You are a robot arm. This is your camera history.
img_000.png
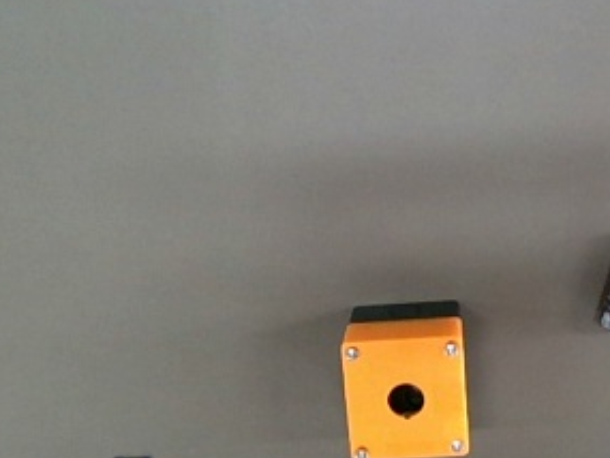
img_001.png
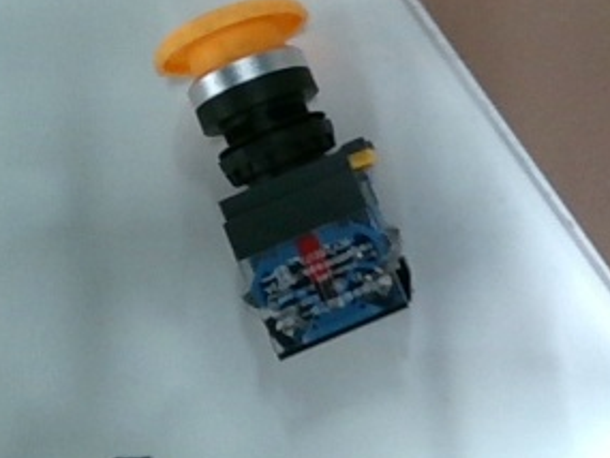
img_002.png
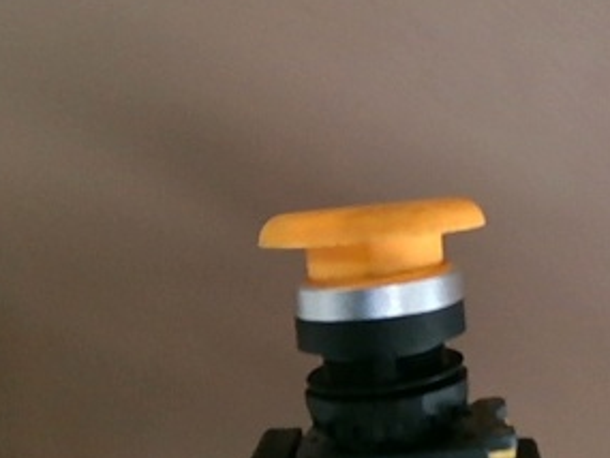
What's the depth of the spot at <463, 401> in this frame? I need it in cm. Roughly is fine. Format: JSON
{"answer_cm": 14}

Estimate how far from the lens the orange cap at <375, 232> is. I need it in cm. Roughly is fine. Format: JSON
{"answer_cm": 13}

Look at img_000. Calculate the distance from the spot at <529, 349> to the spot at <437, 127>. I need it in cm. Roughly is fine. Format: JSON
{"answer_cm": 16}

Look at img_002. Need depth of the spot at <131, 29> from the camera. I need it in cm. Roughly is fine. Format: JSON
{"answer_cm": 42}

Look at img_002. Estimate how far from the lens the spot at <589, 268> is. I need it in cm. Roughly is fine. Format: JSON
{"answer_cm": 40}

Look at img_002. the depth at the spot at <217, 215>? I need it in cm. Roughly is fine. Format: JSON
{"answer_cm": 43}

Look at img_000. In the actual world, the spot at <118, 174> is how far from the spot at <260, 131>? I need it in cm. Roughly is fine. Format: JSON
{"answer_cm": 9}

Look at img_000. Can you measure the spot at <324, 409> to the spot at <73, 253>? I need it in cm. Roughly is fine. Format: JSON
{"answer_cm": 19}

